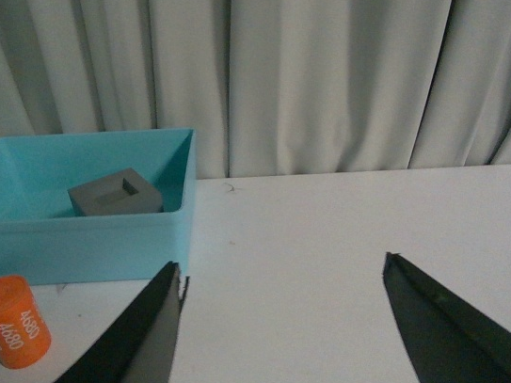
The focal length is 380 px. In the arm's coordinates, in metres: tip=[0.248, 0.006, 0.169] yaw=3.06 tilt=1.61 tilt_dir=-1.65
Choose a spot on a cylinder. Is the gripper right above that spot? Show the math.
Cylinder: pixel (12, 322)
Where the gripper would land: below the picture
Offset right in the picture ≈ -0.214 m
Offset up in the picture ≈ 0.156 m
Picture right, in the arm's axes = (cos(yaw), sin(yaw)) = (cos(3.06), sin(3.06)) = (-0.997, 0.082)
Picture up, in the arm's axes = (-sin(yaw), cos(yaw)) = (-0.082, -0.997)
Move = offset right * picture right + offset up * picture up = -0.214 * (-0.997, 0.082) + 0.156 * (-0.082, -0.997) = (0.201, -0.173) m
New position = tip + move = (0.248, 0.006) + (0.201, -0.173) = (0.449, -0.167) m
Length of the move = sqrt(0.201^2 + (-0.173)^2) = 0.265 m
Lined up (within 0.02 m)? 0.265 >= 0.02, so no
